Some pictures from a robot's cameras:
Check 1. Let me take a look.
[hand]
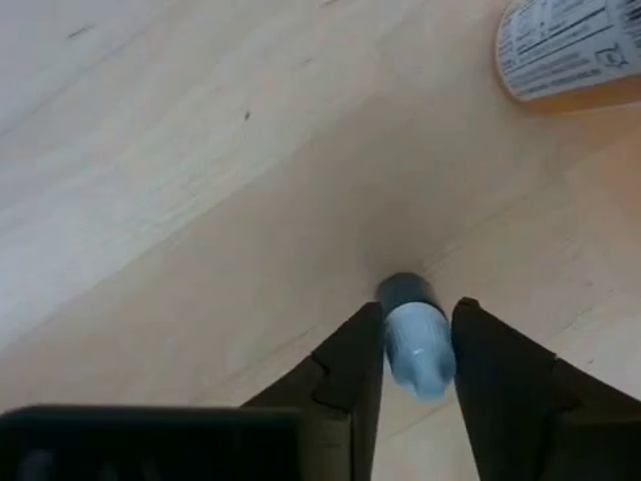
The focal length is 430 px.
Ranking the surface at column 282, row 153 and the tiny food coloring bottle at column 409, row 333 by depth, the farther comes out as the surface at column 282, row 153.
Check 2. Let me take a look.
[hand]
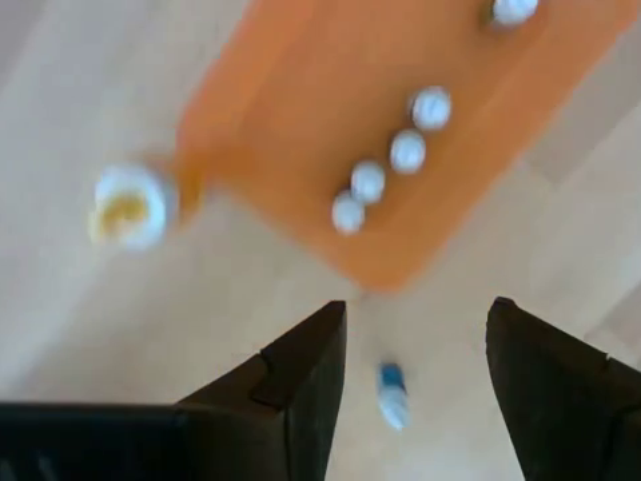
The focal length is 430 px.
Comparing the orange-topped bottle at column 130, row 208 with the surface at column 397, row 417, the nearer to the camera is the orange-topped bottle at column 130, row 208.
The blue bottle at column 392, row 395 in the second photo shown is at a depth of 0.27 metres.
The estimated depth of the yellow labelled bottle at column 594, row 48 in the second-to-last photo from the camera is 0.07 metres.
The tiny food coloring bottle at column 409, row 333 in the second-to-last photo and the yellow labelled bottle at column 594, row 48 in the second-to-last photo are 0.07 metres apart.
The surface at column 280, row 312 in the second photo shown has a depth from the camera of 0.29 metres.
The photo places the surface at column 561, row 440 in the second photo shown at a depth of 0.06 metres.
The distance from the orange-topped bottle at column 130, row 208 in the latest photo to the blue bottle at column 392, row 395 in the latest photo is 0.19 metres.
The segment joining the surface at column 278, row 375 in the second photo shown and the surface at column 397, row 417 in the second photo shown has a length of 0.23 metres.
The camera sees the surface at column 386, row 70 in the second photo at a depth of 0.24 metres.
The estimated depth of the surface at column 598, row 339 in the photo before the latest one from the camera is 0.13 metres.
